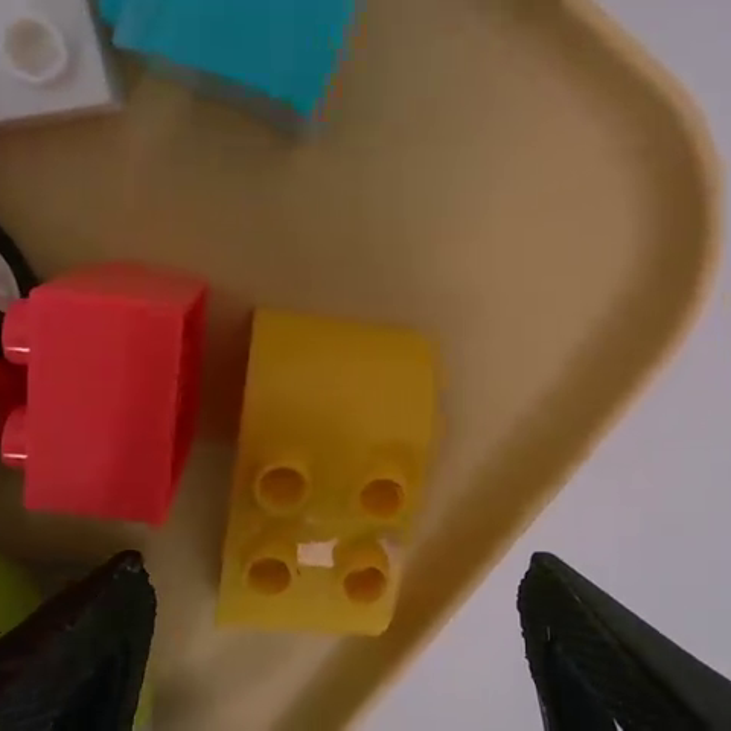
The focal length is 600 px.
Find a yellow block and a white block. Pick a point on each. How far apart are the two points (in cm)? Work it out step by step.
Yellow block: pixel (349, 383), depth ≈ 9.6 cm
White block: pixel (61, 95), depth ≈ 8.9 cm
Offset in the image plane ≈ 6.2 cm
Depth offset = 9.6 - 8.9 = 0.7 cm
Distance = √(offset in the image plane² + depth offset²) = √(6.2² + 0.7²) = 6.2 cm
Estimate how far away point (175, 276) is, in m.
0.103
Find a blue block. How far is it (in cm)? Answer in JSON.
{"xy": [235, 43], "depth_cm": 7.5}
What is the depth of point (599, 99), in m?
0.103
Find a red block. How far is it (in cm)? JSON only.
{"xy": [107, 402], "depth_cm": 8.0}
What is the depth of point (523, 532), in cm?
11.6
